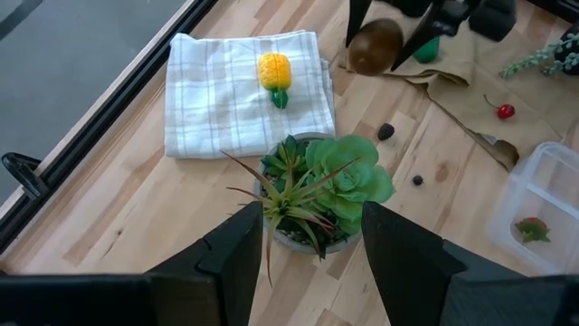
Is the dark round berry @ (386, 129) most distant from the right or left edge of the photo?
Left.
If you read the photo like a line of English text, does the dark round berry come before or after the middle?
After.
Of the statements the dark round berry is nearer or the potted succulent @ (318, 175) is nearer, regarding closeness to the lens, which one is an error?
The dark round berry is nearer.
Does reaching the potted succulent with the camera take a longer move than reaching the dark round berry?
No.
